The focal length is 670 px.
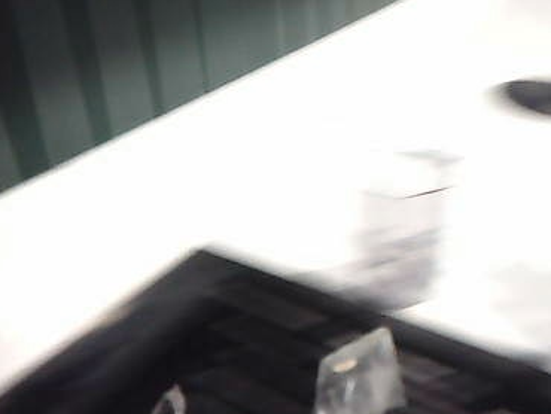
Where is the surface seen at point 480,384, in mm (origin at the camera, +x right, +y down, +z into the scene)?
(135, 117, 449)

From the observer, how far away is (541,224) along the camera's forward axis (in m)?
0.60

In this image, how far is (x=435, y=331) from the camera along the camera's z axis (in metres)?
0.48

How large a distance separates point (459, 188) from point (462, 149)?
94 mm

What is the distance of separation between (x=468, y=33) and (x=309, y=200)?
626 mm

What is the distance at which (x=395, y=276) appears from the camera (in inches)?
21.44

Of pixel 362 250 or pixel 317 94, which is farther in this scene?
pixel 317 94

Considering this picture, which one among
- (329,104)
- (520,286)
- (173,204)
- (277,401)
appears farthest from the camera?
(329,104)

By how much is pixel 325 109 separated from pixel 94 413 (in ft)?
1.66

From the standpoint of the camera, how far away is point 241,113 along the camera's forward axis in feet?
2.57

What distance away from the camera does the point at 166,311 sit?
50.7 cm

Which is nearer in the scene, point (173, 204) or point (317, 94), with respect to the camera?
point (173, 204)

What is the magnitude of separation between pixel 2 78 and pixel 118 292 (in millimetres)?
189

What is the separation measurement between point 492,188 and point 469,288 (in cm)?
16.9

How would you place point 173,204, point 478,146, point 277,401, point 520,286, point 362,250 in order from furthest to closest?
point 478,146 → point 173,204 → point 362,250 → point 520,286 → point 277,401

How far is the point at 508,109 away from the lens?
32.95 inches

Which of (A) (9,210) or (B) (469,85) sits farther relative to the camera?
(B) (469,85)

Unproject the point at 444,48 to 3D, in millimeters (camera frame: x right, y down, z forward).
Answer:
(271, -255, 1060)

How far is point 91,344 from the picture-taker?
1.574 feet

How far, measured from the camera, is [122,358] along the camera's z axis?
0.47 metres

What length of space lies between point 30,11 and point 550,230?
474 mm

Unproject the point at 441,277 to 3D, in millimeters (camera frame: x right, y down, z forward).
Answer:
(133, 57, 540)

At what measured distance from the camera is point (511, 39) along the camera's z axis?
3.582ft
